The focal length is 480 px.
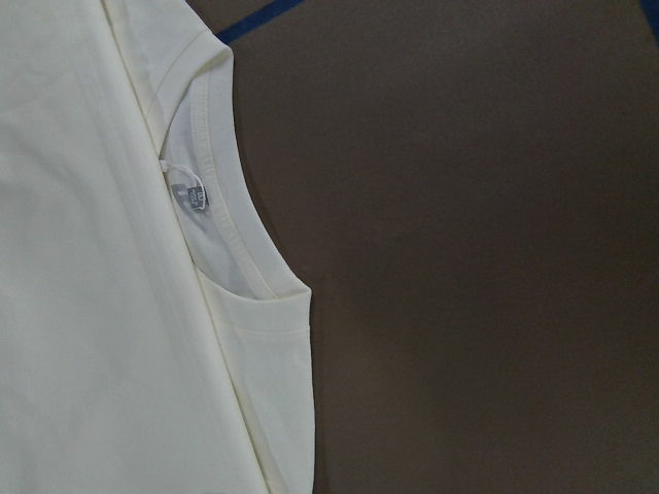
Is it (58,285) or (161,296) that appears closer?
(161,296)

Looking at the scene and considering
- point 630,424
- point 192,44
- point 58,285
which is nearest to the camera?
point 630,424

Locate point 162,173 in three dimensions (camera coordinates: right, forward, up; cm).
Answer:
(-11.2, 31.6, 4.8)

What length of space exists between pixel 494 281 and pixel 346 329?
8.9 centimetres

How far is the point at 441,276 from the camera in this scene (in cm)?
27.0

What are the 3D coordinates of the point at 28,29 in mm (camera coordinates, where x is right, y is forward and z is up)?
(-226, 354, 162)

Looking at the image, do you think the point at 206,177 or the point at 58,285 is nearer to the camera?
the point at 206,177

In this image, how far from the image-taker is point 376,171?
281mm

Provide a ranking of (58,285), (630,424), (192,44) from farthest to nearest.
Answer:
(58,285), (192,44), (630,424)

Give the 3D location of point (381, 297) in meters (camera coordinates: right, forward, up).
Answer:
(0.030, 0.279, -0.031)

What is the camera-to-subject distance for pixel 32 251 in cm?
34.8

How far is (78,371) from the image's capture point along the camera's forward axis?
337 millimetres

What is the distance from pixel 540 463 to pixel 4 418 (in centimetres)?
37.0

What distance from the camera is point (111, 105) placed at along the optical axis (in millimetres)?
329

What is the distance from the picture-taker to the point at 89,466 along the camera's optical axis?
332 millimetres

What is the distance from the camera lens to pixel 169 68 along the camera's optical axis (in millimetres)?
313

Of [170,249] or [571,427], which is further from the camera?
[170,249]

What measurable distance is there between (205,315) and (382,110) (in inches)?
6.69

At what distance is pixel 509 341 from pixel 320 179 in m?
0.142

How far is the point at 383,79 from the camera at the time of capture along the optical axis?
0.280m

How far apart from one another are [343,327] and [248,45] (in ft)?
0.616

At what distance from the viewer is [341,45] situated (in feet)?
0.941

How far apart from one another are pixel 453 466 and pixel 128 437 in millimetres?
215
